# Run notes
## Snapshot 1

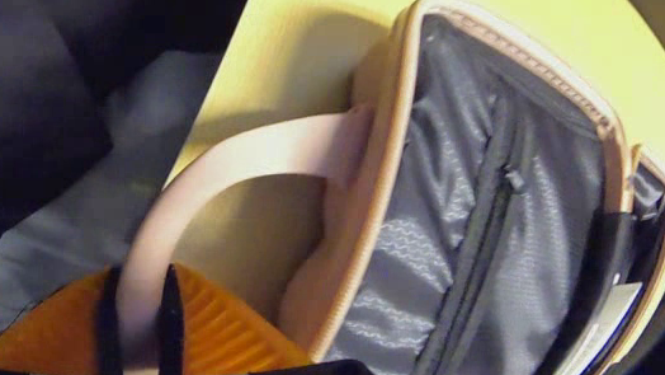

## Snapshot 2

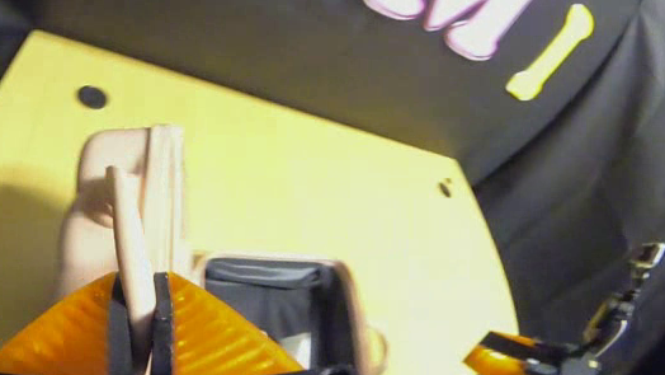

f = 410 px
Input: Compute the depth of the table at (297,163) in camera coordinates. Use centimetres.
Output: 60.9 centimeters
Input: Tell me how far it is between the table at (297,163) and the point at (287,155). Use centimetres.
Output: 2.0 centimeters
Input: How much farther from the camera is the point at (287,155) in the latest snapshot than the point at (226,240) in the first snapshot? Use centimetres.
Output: 43.3 centimeters
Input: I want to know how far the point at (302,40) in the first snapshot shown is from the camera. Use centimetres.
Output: 18.7 centimeters
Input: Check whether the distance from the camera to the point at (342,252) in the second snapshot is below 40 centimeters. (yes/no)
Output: no
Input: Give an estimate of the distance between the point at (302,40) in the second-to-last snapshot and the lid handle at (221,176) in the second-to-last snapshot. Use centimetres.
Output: 9.4 centimeters
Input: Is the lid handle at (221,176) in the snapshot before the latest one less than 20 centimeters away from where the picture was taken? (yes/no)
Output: yes
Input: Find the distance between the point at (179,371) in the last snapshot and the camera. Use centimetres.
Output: 8.6 centimeters
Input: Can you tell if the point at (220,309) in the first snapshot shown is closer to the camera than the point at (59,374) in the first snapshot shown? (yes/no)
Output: no
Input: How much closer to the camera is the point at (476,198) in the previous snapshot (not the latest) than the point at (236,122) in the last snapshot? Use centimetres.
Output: 36.8 centimeters
